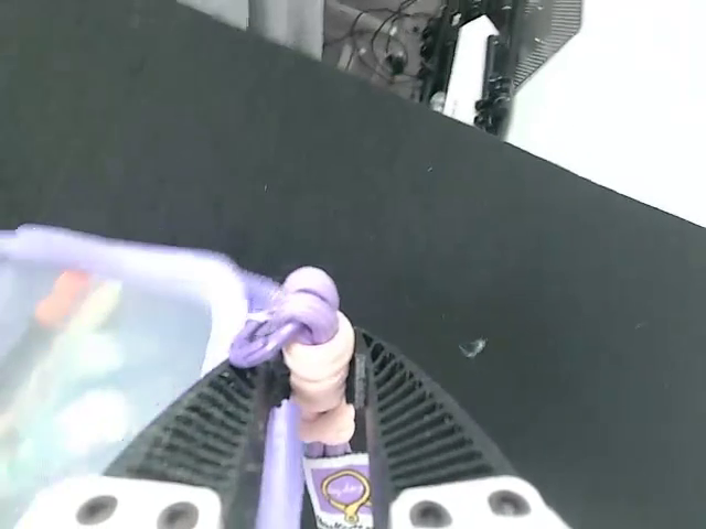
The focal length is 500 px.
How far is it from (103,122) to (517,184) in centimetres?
29.6

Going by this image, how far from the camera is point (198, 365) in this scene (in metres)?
0.299

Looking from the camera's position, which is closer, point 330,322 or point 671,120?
point 330,322

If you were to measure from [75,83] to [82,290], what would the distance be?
0.133 metres

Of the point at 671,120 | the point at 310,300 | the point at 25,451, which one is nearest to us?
the point at 310,300

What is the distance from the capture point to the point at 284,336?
0.107 meters

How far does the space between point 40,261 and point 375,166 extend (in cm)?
22.0

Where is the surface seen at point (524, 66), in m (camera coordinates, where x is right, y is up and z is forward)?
(0.324, 0.349, 0.917)

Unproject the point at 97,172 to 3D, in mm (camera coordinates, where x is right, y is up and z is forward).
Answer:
(-154, 53, 311)

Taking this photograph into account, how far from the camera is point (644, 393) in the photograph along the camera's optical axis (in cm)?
38.0

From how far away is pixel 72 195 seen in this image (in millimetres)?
305

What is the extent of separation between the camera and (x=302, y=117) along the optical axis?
1.155 feet

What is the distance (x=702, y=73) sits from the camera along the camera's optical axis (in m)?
0.596

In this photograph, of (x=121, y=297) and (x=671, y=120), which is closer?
(x=121, y=297)

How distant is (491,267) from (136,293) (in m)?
0.242

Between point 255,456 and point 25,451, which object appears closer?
point 255,456

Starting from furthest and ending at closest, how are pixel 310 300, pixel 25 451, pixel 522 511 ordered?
1. pixel 25 451
2. pixel 310 300
3. pixel 522 511

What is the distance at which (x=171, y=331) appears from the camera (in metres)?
0.301

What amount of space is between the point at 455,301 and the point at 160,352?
7.76 inches

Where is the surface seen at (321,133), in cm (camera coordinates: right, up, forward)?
(-1.8, 8.8, 35.3)

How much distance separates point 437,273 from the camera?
355 mm

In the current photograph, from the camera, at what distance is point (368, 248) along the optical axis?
34.5cm

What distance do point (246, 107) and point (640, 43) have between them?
635 millimetres
